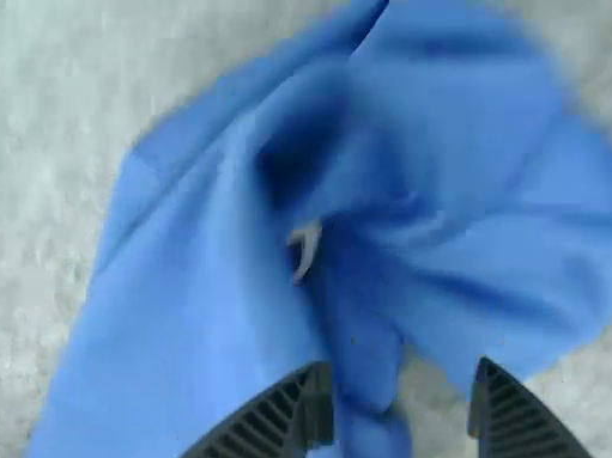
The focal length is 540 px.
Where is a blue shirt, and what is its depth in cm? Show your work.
Position in the image: (466, 179)
Opposite edges: (160, 122), (410, 438)
Size in the image = sqrt((410 - 160)^2 + (438 - 122)^2) = 403 px
Real size ≈ 16.6 cm
Distance from the camera = focal length * real size / size in the image = 540 * 16.6 / 403 = 22.2 cm
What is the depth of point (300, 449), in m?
0.114
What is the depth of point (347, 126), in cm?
20.4
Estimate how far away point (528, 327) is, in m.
0.215
